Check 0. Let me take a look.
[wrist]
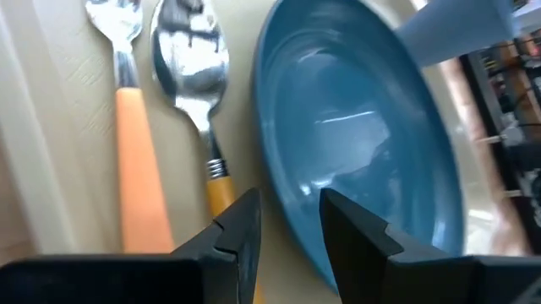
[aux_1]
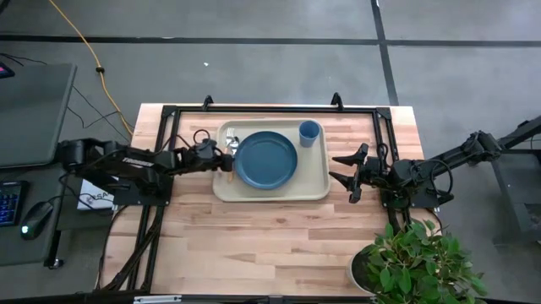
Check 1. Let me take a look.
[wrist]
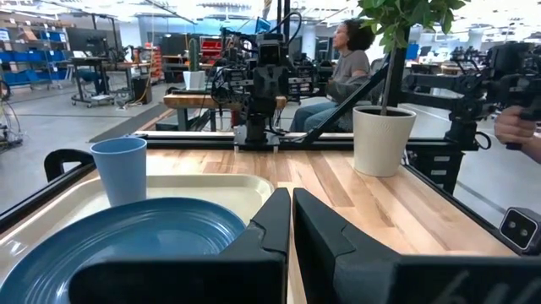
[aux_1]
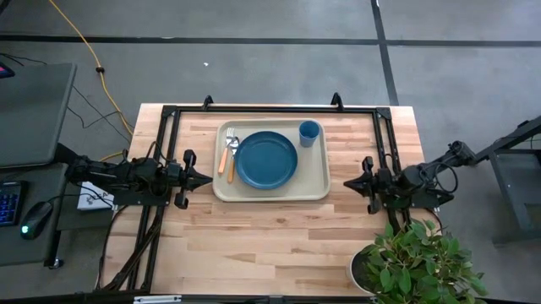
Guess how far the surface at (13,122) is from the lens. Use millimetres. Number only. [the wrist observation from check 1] 3564
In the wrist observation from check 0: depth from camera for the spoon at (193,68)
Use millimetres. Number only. 148
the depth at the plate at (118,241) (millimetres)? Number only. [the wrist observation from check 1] 361
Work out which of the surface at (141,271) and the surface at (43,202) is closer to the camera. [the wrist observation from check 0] surface at (141,271)
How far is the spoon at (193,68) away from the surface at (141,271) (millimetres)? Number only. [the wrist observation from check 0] 132
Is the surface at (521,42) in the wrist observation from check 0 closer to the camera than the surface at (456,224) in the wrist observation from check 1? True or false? False.
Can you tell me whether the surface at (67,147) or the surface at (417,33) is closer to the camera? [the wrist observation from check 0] surface at (67,147)
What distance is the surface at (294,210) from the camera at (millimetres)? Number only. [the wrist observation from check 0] 136
